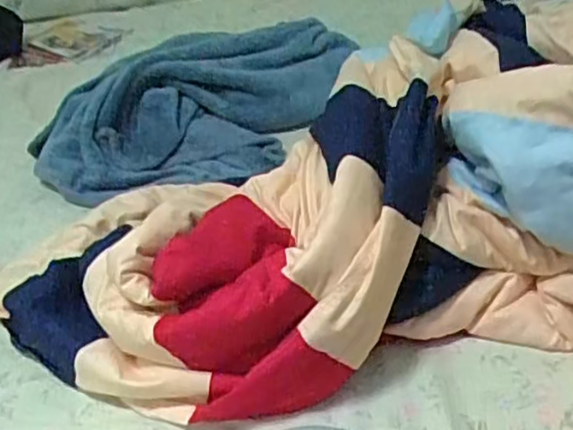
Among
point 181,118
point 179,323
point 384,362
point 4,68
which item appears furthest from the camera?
point 4,68

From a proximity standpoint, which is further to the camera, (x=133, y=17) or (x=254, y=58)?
(x=133, y=17)

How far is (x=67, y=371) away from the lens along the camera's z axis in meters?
0.698

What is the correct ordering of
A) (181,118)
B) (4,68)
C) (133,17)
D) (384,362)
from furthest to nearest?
1. (133,17)
2. (4,68)
3. (181,118)
4. (384,362)

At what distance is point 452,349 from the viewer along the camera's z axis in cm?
68.0

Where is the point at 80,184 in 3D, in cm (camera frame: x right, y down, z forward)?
(-30.1, -4.5, 100.2)

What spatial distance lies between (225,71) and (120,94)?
0.542 feet

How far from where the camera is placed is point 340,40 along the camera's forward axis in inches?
42.44

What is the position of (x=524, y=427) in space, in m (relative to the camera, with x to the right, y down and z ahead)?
(0.216, 0.192, 0.602)

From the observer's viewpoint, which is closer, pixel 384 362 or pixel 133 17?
pixel 384 362

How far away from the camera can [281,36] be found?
3.548 ft

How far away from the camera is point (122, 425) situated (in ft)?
2.166

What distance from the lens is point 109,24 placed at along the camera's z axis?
1702mm

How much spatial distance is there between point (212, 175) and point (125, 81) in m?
0.201

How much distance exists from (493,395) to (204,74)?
2.173 ft

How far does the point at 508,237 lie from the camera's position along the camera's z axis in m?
0.667

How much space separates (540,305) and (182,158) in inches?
22.16

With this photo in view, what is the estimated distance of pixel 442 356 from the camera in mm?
676

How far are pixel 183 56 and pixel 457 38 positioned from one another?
1.519 feet

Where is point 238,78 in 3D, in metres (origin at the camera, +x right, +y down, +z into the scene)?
(-0.076, -0.215, 1.064)

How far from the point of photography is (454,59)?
75.0 centimetres

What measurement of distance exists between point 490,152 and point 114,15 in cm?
133.6

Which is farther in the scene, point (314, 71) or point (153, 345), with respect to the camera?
point (314, 71)
